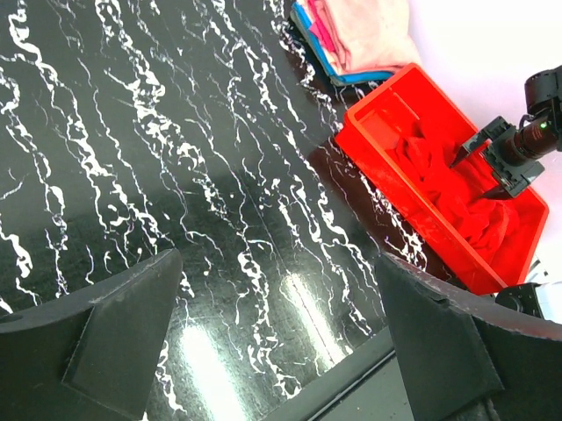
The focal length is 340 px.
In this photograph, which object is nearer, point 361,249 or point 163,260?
point 163,260

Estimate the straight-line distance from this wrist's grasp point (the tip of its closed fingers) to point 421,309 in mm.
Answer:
64

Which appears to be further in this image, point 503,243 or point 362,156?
point 503,243

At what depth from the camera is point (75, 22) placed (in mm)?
530

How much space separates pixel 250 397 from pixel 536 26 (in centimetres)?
82.0

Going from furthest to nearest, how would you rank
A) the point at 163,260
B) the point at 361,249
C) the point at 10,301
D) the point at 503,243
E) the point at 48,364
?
the point at 503,243
the point at 361,249
the point at 10,301
the point at 163,260
the point at 48,364

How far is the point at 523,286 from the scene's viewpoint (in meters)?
0.496

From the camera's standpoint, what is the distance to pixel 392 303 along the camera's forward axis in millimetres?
131

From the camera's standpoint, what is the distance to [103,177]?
0.455 metres

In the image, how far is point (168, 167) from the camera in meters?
0.499

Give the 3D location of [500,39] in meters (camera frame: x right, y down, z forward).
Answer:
(0.451, -0.362, 0.701)

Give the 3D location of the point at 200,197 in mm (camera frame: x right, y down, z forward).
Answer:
(-119, -23, 501)

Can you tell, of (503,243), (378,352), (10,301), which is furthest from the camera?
(503,243)

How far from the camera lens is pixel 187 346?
41.9 centimetres

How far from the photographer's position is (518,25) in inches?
26.38

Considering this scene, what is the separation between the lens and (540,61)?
0.661 metres

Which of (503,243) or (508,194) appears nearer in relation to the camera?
(508,194)

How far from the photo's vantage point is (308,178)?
596 mm

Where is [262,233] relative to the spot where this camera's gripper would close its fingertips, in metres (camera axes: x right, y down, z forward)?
(-0.029, 0.011, 0.370)

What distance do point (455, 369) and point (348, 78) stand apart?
0.708 metres

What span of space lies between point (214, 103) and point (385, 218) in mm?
367

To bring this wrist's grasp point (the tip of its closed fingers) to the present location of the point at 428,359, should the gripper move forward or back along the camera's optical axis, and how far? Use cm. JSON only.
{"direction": "back", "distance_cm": 5.1}

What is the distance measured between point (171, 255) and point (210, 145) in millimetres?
429

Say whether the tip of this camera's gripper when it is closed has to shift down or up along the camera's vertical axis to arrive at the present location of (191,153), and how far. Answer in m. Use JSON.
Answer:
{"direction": "up", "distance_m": 0.111}

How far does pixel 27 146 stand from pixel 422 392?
1.685ft

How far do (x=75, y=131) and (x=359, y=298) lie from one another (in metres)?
0.483

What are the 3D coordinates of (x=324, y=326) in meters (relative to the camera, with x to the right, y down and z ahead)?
(0.062, 0.166, 0.502)
